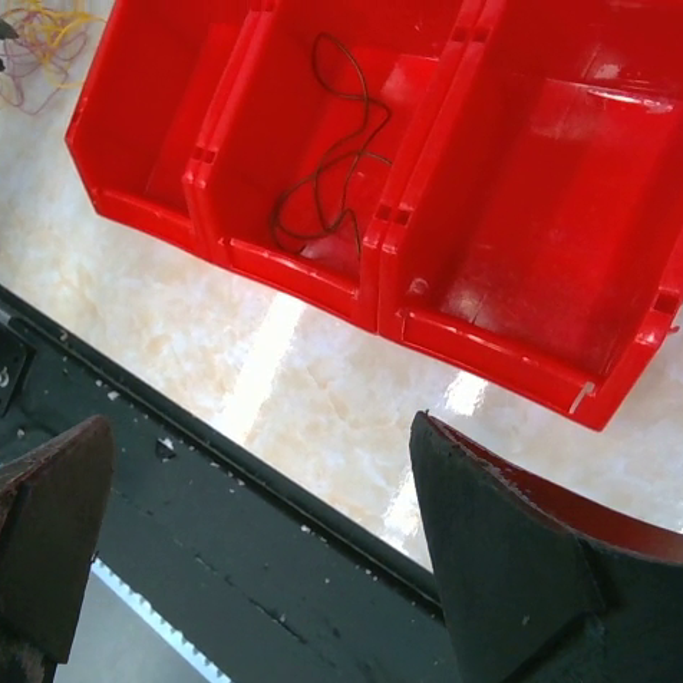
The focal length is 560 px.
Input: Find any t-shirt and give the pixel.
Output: not found
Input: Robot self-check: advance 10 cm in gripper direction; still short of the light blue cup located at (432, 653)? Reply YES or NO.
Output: light blue cup not visible
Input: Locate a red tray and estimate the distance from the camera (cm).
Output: (564, 187), 30.1 cm
